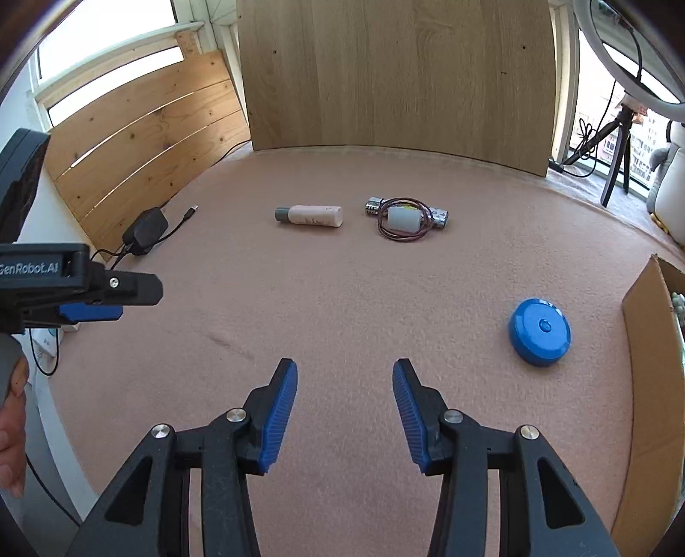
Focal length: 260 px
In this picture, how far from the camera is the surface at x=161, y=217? 31.4 centimetres or so.
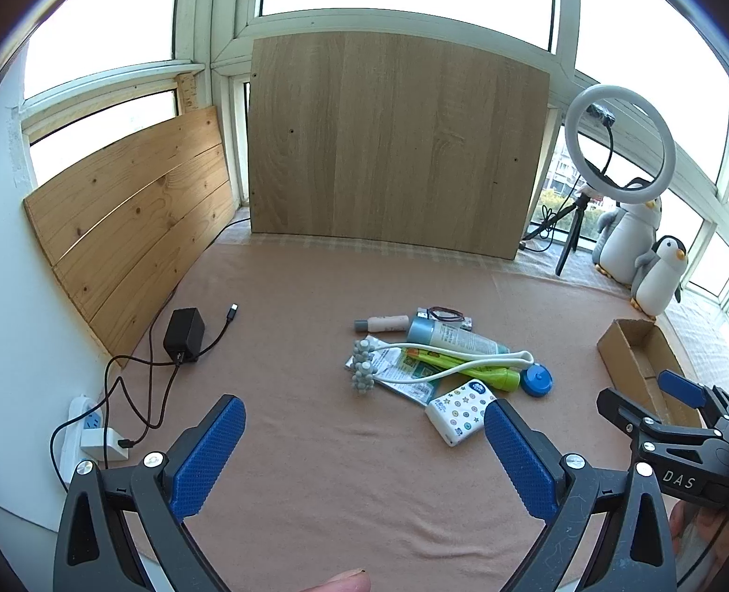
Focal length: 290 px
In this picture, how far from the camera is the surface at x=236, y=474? 23.2 centimetres or so.
